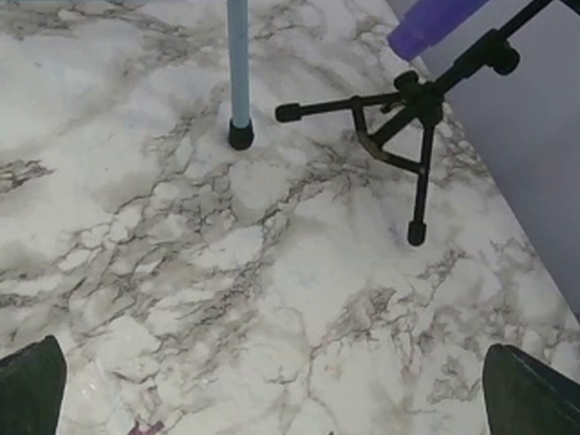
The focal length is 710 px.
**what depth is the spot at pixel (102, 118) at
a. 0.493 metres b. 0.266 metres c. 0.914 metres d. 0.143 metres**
a.

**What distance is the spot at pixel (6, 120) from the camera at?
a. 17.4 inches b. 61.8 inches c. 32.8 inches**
a.

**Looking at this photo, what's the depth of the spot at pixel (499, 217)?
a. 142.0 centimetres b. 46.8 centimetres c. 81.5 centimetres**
c.

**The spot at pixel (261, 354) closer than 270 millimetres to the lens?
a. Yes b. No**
b.

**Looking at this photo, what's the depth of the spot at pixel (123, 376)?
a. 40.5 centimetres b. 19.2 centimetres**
a.

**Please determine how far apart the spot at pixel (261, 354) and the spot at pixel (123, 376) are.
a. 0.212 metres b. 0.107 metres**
b.

